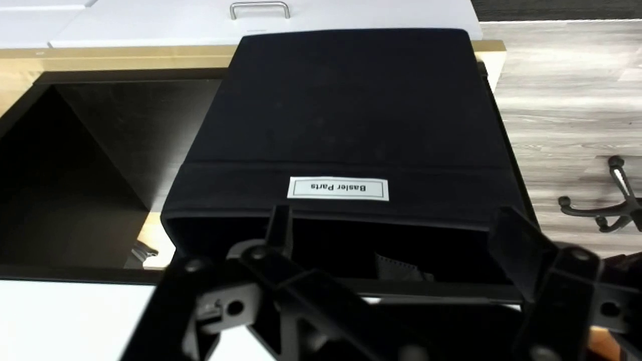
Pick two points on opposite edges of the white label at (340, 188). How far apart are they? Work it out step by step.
Actual size ≈ 8.9 cm
Endpoints: (288, 187), (388, 189)
Apparent size = √((388 - 288)² + (189 - 187)²) = 100 px
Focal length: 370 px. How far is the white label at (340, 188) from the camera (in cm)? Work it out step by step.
Distance from the camera = focal length · actual size / apparent size = 370 · 8.9 / 100 = 32.9 cm
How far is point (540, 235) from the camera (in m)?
0.129
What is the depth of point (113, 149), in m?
0.761
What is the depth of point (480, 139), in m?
0.369
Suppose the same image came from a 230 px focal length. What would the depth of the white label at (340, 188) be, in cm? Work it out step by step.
Distance from the camera = focal length · actual size / apparent size = 230 · 8.9 / 100 = 20.5 cm
